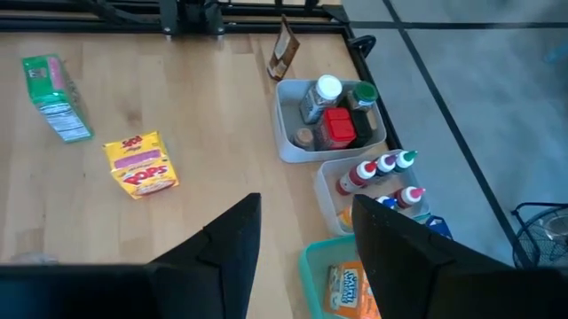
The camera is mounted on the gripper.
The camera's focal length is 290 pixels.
From this photo, how wide is the bottle at column 351, row 181? Tell me briefly. That'd be about 3.6 centimeters.
Give me the range from the camera to the green box at column 51, row 89. Tell me briefly. Close to 36.8 centimeters.
From this vantage point, how far off is the yellow box at column 143, row 172? Tell me briefly. It's roughly 39.0 centimeters from the lens.
Let me know the depth of the bottle at column 351, row 181. Tell me briefly. About 49.8 centimeters from the camera.
